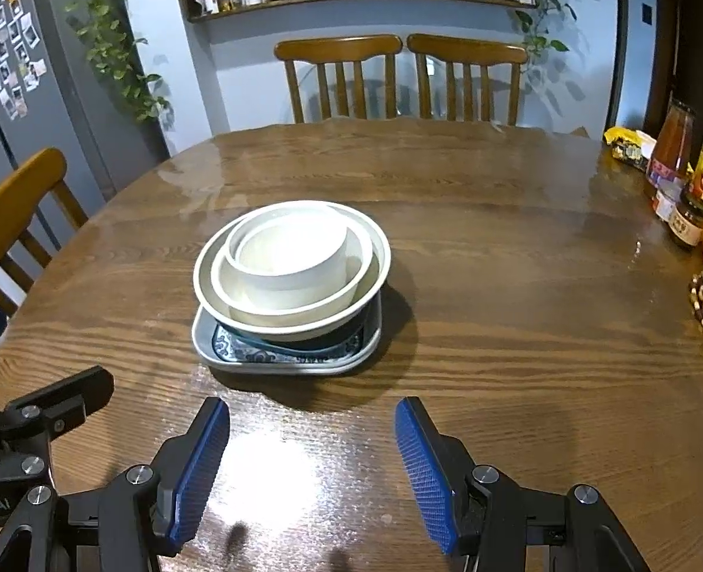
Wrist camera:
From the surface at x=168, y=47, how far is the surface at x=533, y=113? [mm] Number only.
1496

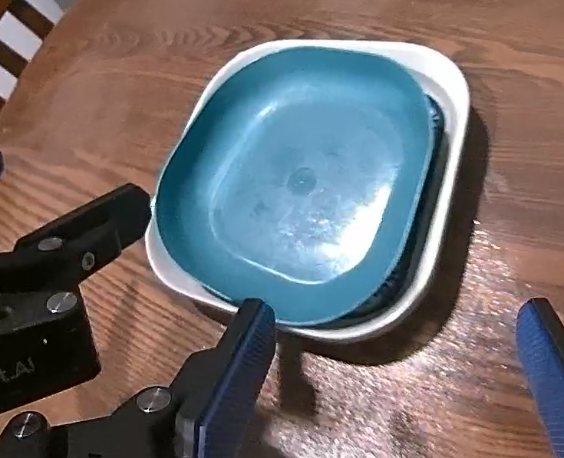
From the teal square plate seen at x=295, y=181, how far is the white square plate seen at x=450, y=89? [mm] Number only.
85

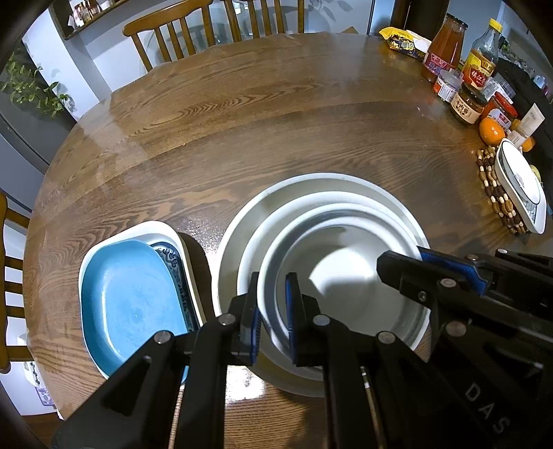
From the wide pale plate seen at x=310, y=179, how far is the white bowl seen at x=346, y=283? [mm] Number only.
73

